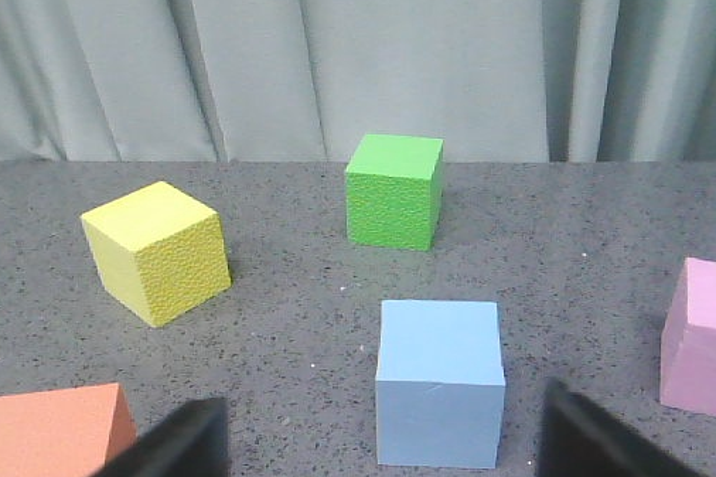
The width of the pale blue block is 5.8 cm.
The camera sees the pale blue block at a depth of 31.6 cm.
